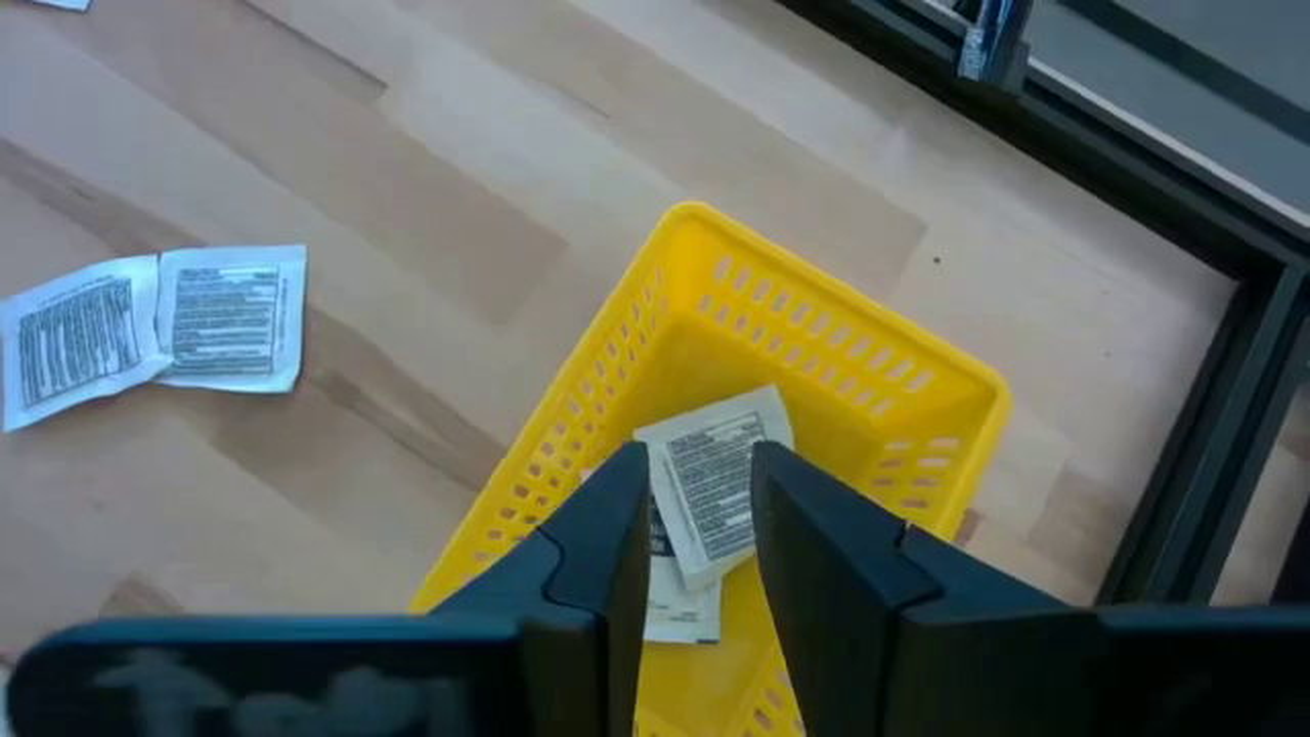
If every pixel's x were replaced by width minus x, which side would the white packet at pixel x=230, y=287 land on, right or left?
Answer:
right
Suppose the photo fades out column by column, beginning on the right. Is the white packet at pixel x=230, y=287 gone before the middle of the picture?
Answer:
no
